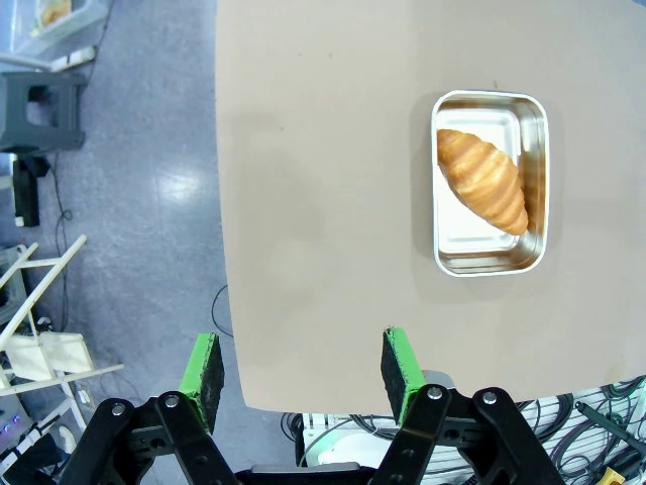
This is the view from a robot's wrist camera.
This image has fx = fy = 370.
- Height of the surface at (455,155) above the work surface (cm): 3
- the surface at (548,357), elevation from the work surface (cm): 0
